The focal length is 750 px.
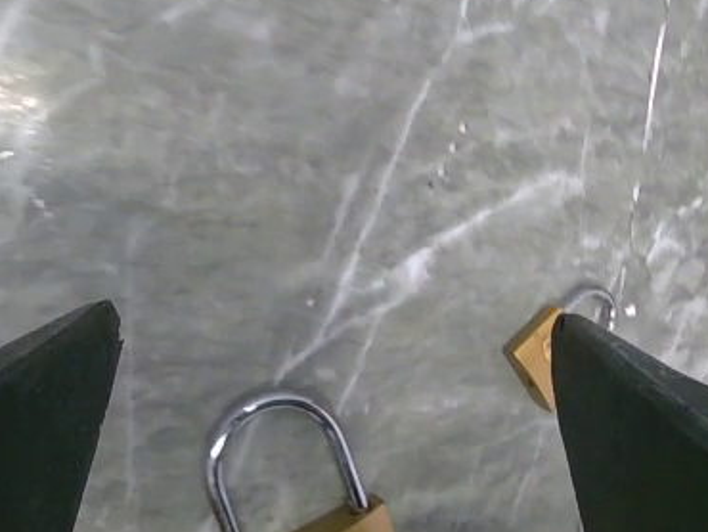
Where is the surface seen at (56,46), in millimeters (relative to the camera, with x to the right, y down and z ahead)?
(-95, -70, 237)

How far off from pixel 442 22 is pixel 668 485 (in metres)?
0.238

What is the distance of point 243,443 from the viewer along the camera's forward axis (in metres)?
0.281

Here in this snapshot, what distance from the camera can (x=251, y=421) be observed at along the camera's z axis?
0.923 ft

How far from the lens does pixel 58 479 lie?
0.123 metres

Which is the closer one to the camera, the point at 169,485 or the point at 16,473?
the point at 16,473

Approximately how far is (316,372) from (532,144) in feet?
0.439

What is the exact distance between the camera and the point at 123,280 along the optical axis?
0.838ft

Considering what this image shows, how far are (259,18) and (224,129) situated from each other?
4.2 centimetres

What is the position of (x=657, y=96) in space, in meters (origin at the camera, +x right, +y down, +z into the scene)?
(0.143, -0.080, 0.348)

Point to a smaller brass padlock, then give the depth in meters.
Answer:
(534,353), 0.321 meters

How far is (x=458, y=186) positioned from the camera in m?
0.307

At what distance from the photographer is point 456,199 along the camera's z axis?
307 mm

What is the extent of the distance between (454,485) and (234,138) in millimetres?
174

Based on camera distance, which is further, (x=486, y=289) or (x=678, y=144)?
(x=678, y=144)

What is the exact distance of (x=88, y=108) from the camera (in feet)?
0.799

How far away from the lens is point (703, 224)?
1.214 ft

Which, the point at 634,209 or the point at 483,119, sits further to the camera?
the point at 634,209
